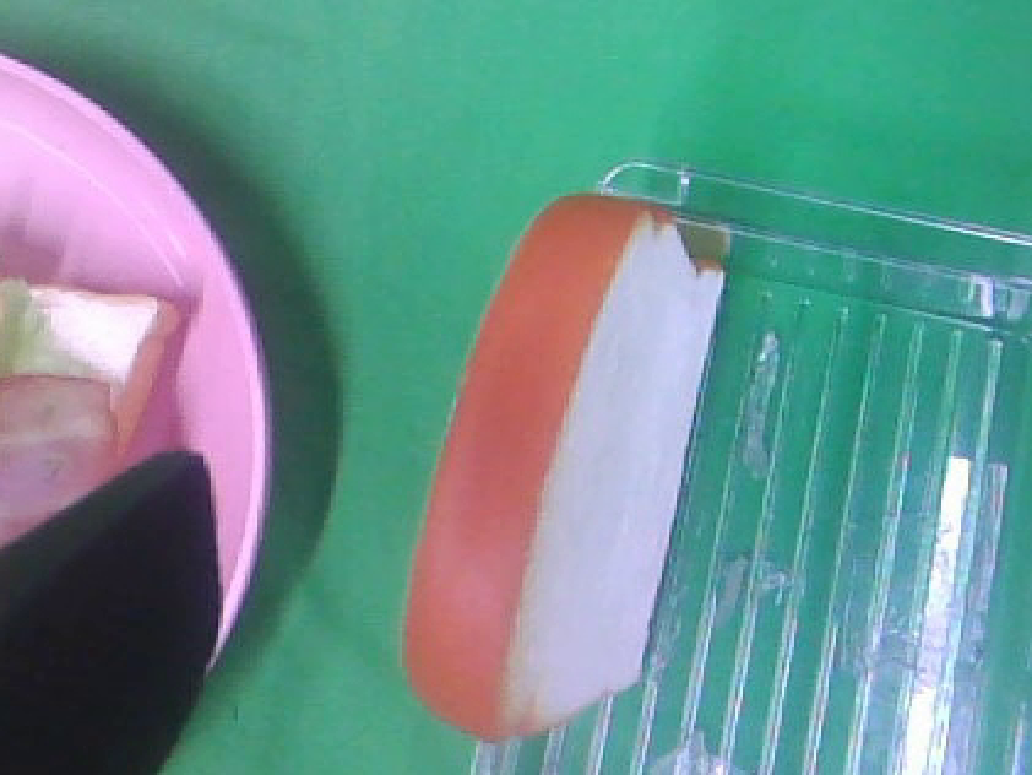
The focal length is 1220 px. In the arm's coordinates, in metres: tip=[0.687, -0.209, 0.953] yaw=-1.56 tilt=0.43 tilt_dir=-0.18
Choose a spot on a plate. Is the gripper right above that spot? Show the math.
Plate: pixel (3, 153)
Where the gripper would land: (615, 433)
Gap right in the image ≈ -0.153 m
Gap up in the image ≈ 0.063 m
Image right, in the arm's axes = (cos(yaw), sin(yaw)) = (cos(-1.56), sin(-1.56)) = (0.011, -1.000)
Image up, in the arm's axes = (-sin(yaw), cos(yaw)) = (1.000, 0.011)
Move = gap right × image right + gap up × image up = -0.153 × (0.011, -1.000) + 0.063 × (1.000, 0.011) = (0.061, 0.154) m
New position = tip + move = (0.687, -0.209) + (0.061, 0.154) = (0.748, -0.055) m
Distance to move = √(0.061² + 0.154²) = 0.166 m
Lined up (within 0.02 m)? 0.166 ≥ 0.02, so no
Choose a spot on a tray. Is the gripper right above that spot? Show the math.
Tray: pixel (864, 685)
Where the gripper would land: (615, 433)
Gap right in the image ≈ 0.073 m
Gap up in the image ≈ -0.078 m
Image right, in the arm's axes = (cos(yaw), sin(yaw)) = (cos(-1.56), sin(-1.56)) = (0.011, -1.000)
Image up, in the arm's axes = (-sin(yaw), cos(yaw)) = (1.000, 0.011)
Move = gap right × image right + gap up × image up = 0.073 × (0.011, -1.000) + (-0.078) × (1.000, 0.011) = (-0.077, -0.074) m
New position = tip + move = (0.687, -0.209) + (-0.077, -0.074) = (0.610, -0.283) m
Distance to move = √((-0.077)² + (-0.074)²) = 0.107 m
Lined up (within 0.02 m)? 0.107 ≥ 0.02, so no
